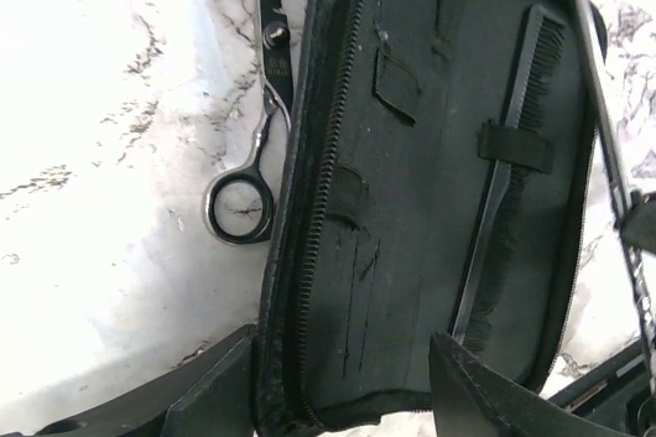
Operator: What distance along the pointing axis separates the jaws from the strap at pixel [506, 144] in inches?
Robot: ~4.6 inches.
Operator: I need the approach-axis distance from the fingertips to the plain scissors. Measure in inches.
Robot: ~4.0 inches.
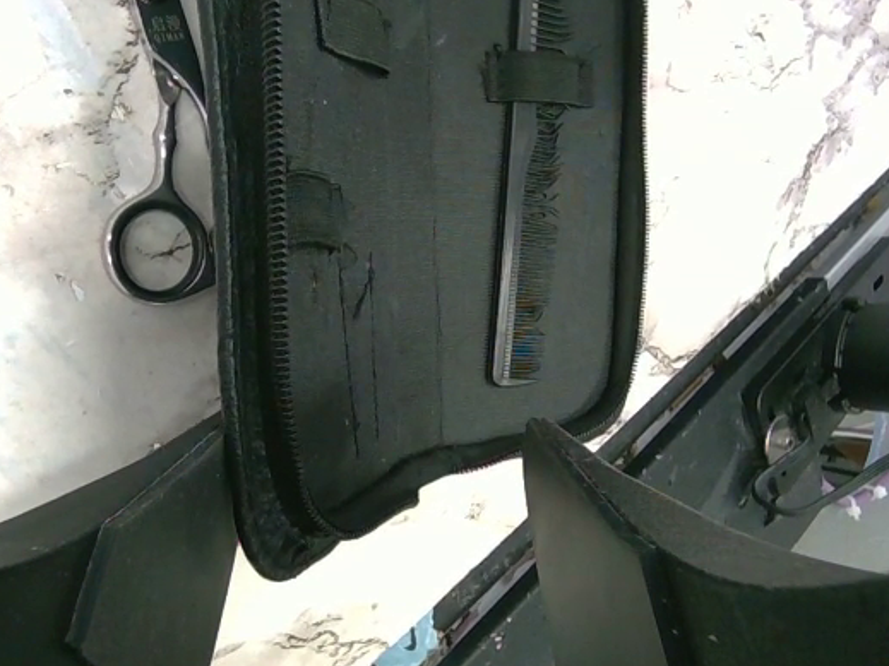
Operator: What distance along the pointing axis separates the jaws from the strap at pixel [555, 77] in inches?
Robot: ~5.2 inches.
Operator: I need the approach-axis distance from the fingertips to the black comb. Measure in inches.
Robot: ~4.4 inches.
